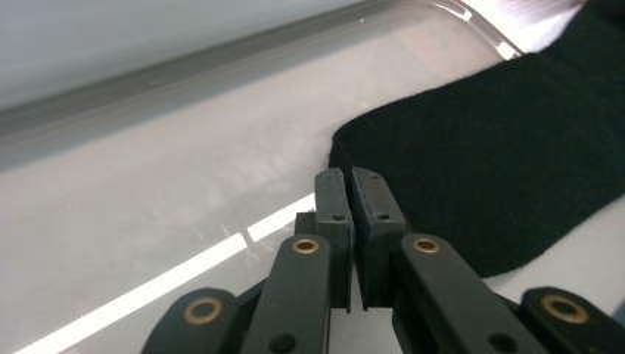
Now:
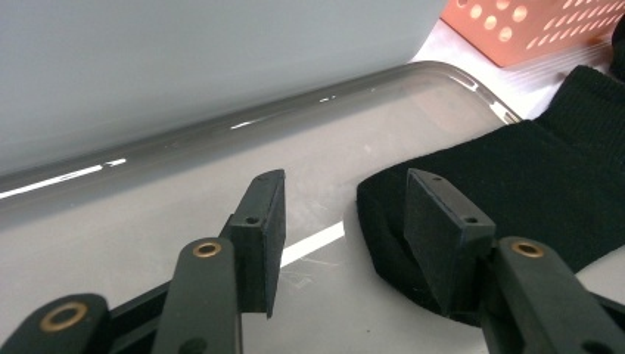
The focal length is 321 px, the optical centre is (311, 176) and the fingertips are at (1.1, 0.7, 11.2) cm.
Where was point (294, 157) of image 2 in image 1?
[255, 108]
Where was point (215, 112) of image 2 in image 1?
[167, 55]
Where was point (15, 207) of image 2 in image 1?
out of view
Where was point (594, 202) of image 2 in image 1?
[604, 141]
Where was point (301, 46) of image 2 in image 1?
out of view
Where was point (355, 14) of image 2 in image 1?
out of view
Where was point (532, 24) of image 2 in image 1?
out of view
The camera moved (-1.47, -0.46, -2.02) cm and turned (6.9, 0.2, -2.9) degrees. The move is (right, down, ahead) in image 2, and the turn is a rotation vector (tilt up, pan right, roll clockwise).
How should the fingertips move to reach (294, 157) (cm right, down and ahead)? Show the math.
Match in image 1: (255, 108)
Lens distortion: small
Without the rotation = (255, 108) rotated by (-6.9, -0.2, 2.9) degrees = (257, 145)
Disparity in x = 257 - 294 = -37 px
Pixels from centre = 257 - 311 = -54 px
Depth = (focal length × move right - pixels from centre × move ahead) / disparity = (321 × (-1.47) - (-54) × (-2.02)) / (-37) = (-471.87 - 109.08) / (-37) = -580.95 / (-37) = 15.7 cm
Right of the camera = (x - centre x) × depth / focal length = (294 - 311) × 15.7 / 321 = -0.8 cm
Down from the camera = (y - centre y) × depth / focal length = (157 - 176) × 15.7 / 321 = -0.9 cm
Offset = (right, down, depth) - fingertips = (-0.8, -0.9, 15.7) - (1.1, 0.7, 11.2) = (-1.9, -1.6, 4.5) cm
Would closing now pinch that exact spot? no
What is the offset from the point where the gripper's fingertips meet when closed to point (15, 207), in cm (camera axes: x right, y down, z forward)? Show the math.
Match in image 1: out of view, so can't triangulate
Depth ≈ 12.4 cm
Right of the camera ≈ -11.6 cm
Down from the camera ≈ 1.2 cm
Offset = (right, down, depth) - fingertips = (-11.6, 1.2, 12.4) - (1.1, 0.7, 11.2) = (-12.7, 0.5, 1.2) cm
Would closing now pinch that exact spot? no
